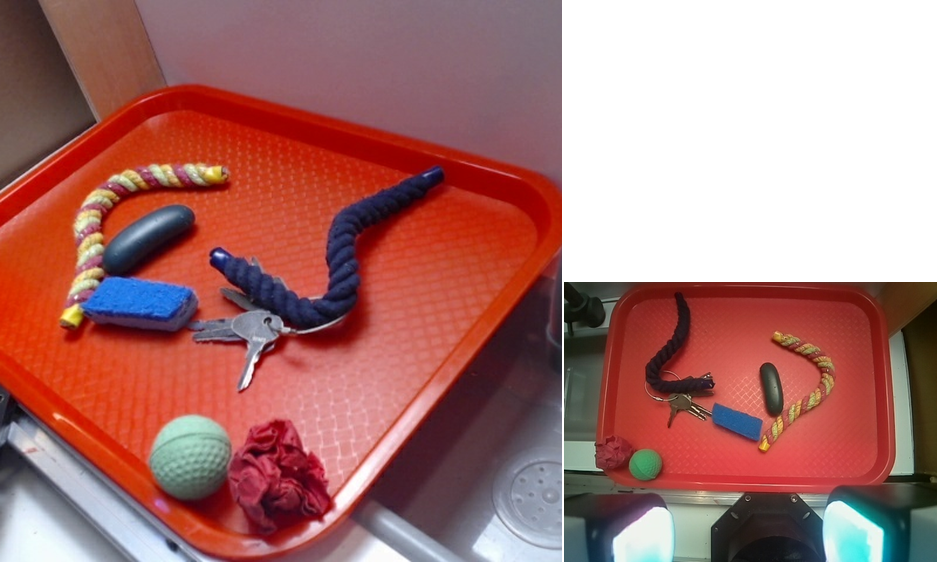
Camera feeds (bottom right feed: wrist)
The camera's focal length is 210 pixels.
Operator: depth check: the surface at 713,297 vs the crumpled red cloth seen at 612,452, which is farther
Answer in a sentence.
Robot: Of the surface at 713,297 and the crumpled red cloth seen at 612,452, the one farther from the camera is the surface at 713,297.
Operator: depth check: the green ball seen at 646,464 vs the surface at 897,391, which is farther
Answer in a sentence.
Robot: Of the green ball seen at 646,464 and the surface at 897,391, the one farther from the camera is the surface at 897,391.
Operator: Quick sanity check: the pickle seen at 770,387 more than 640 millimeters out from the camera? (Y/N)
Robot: N
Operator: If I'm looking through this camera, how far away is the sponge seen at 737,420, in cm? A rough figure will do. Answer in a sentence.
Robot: From the viewpoint of this photo, the sponge seen at 737,420 is 28 centimeters away.
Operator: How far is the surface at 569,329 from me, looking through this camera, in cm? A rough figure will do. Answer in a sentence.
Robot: The depth of the surface at 569,329 is 31 centimeters.
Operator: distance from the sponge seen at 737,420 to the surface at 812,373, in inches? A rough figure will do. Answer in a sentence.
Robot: A straight line from the sponge seen at 737,420 to the surface at 812,373 would be 5 inches long.
